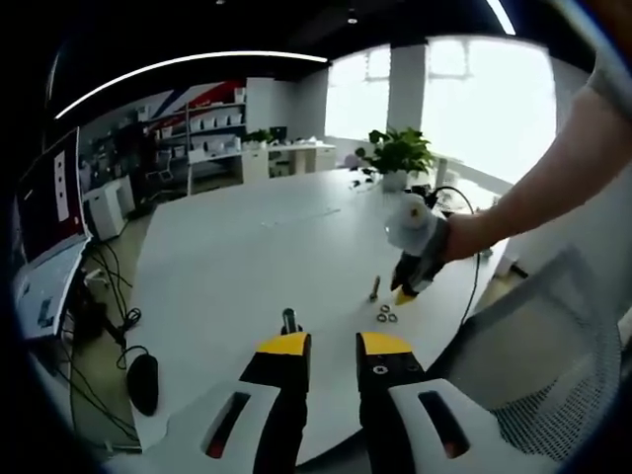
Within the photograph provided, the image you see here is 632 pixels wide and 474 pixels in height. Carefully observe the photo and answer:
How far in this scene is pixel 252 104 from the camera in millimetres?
4290

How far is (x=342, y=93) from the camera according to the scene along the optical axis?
3.469 metres

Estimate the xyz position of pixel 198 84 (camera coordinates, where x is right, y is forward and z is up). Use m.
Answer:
(-3.385, 3.418, 4.040)

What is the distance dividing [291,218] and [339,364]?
52.4 cm

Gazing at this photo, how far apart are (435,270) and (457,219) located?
82 mm

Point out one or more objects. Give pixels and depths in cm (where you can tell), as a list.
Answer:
- black mouse (142, 381)
- washers (387, 314): 37.0 cm
- potted plant (400, 154): 93.8 cm
- monitor (49, 197)
- tall stud (288, 321): 28.5 cm
- mesh office chair (553, 336)

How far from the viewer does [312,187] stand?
1048 mm

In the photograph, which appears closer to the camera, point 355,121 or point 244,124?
point 355,121

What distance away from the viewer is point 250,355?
28.1 centimetres

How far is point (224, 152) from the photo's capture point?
2.634 metres

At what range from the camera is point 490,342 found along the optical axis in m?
0.275

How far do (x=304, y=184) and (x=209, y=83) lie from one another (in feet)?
17.755

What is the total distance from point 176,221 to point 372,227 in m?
0.754

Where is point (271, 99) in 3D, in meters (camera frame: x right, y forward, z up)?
(-1.581, 4.475, 3.779)

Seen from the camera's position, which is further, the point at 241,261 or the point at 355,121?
the point at 355,121

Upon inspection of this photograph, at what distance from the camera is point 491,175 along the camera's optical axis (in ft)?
6.112

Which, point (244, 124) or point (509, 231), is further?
point (244, 124)

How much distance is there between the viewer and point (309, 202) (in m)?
0.845
